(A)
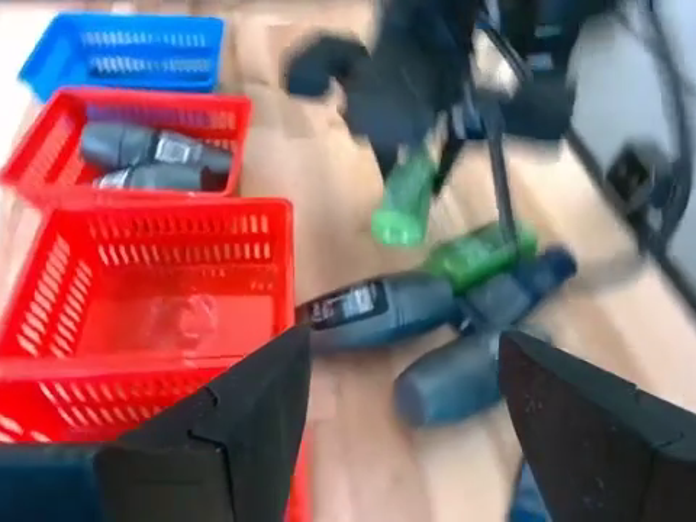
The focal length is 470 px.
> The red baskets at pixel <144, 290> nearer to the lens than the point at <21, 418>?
No.
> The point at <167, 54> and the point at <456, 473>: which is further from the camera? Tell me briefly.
Probably the point at <167, 54>.
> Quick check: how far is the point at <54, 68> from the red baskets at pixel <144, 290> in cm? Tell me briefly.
Around 24.1 centimetres.
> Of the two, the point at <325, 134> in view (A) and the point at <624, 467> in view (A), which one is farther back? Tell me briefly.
It's the point at <325, 134> in view (A).
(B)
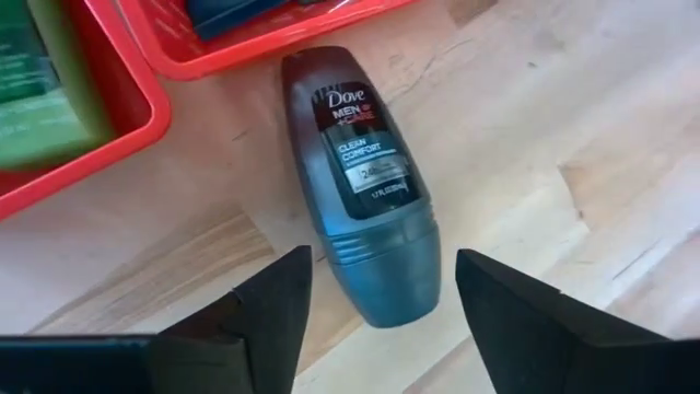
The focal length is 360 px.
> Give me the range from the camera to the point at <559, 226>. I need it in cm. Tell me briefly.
Its depth is about 20.1 centimetres.
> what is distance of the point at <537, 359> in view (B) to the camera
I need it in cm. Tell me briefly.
Approximately 6.8 centimetres.
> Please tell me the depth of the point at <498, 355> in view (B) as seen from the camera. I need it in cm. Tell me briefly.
Estimated at 8.2 centimetres.
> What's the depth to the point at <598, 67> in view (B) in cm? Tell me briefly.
I'd estimate 19.6 centimetres.
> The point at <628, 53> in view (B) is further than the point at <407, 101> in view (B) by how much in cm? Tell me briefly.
Depth difference is 3.2 centimetres.
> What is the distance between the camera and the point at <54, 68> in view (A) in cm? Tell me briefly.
Somewhere near 43.3 centimetres.
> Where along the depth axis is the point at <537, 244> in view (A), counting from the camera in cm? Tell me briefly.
Depth: 38.0 centimetres.
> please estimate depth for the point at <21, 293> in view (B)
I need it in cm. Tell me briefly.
It's 13.7 centimetres away.
